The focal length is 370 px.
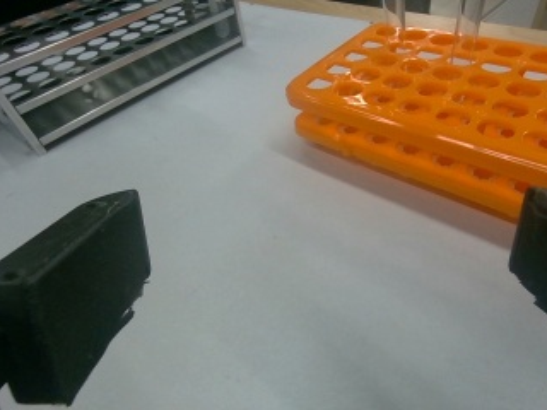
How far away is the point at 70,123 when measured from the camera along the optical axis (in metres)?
0.33

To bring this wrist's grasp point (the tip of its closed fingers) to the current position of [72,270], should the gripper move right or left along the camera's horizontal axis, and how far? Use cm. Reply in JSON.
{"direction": "left", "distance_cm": 5.1}

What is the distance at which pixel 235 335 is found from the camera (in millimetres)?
178

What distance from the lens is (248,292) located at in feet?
0.64

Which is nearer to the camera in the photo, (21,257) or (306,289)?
(21,257)

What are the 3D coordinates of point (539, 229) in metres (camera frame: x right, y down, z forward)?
(0.055, 0.005, 0.073)

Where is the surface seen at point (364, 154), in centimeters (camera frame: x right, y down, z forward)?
(5.8, -3.2, 23.2)

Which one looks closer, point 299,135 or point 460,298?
point 460,298

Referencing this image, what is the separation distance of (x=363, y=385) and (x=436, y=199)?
0.393 ft

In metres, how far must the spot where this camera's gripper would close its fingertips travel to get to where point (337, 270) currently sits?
0.09

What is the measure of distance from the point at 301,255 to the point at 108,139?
0.21 m

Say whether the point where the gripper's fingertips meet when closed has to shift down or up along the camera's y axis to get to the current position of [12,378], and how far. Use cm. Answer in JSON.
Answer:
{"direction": "down", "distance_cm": 2.1}

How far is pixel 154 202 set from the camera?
25.8 cm

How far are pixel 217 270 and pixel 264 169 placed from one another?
86 millimetres

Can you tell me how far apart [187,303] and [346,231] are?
0.311ft

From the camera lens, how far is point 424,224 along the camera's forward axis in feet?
0.68

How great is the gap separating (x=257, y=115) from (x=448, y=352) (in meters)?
0.23

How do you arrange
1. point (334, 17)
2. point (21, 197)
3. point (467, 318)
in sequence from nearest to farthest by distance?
point (467, 318), point (21, 197), point (334, 17)

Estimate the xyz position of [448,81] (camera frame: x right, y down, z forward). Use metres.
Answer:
(0.107, -0.075, 0.217)

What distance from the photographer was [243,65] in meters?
0.39

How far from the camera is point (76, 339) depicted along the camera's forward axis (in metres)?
0.07

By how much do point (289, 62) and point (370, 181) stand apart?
20.0 cm

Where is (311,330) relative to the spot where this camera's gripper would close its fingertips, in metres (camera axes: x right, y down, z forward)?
(0.001, 0.052, 0.062)

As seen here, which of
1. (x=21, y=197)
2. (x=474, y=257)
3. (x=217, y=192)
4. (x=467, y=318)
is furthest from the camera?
(x=21, y=197)

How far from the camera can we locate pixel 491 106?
193 mm

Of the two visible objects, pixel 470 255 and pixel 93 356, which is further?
pixel 470 255

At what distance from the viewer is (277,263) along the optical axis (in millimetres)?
204
